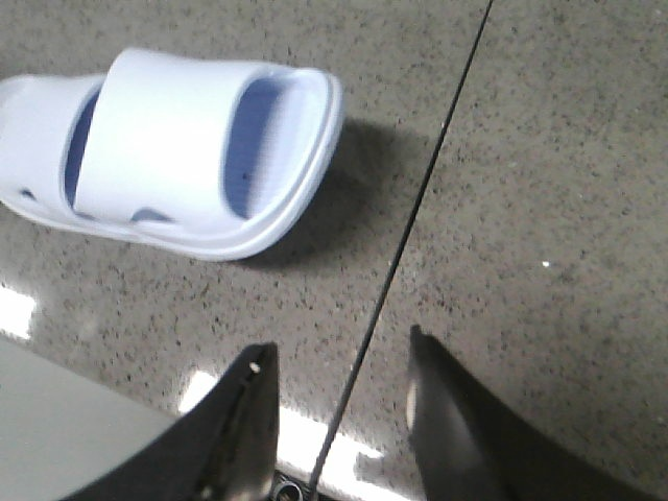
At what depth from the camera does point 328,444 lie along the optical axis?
263 millimetres

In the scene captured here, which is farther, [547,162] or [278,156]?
[547,162]

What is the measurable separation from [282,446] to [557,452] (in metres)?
0.22

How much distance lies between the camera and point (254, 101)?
0.815 ft

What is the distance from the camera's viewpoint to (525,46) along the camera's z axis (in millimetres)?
316

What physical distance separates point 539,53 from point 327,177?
0.484 feet

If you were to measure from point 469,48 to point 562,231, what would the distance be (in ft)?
0.43

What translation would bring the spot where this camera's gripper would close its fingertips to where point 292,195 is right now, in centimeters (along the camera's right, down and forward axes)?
(-2.0, -5.1, 11.6)

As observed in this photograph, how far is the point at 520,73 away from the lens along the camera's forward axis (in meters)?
0.31

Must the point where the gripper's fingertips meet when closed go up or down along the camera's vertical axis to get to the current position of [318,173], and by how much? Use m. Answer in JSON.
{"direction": "up", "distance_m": 0.061}

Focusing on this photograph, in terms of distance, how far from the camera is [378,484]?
0.826 ft

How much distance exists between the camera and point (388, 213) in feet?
0.98

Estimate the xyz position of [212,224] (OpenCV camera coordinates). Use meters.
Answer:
(-0.055, -0.006, 0.239)

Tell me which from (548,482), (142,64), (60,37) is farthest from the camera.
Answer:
(60,37)

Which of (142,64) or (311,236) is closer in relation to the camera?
(142,64)

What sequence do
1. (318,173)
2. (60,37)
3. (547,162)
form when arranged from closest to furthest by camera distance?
1. (318,173)
2. (547,162)
3. (60,37)

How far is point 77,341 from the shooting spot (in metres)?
0.32

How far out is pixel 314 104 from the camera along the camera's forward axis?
9.43 inches

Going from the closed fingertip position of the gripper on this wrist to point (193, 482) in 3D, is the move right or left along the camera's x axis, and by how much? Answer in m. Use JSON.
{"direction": "left", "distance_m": 0.020}

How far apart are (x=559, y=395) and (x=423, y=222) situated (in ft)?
0.36

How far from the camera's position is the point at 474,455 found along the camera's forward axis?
0.230 ft

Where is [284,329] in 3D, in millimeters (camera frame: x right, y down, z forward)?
(-26, 51, 288)

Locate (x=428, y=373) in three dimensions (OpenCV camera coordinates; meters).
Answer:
(0.018, 0.025, 0.096)

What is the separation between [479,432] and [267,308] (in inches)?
8.95

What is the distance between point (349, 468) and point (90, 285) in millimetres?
194

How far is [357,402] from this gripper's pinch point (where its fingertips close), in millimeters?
160

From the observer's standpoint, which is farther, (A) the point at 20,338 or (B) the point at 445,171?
(A) the point at 20,338
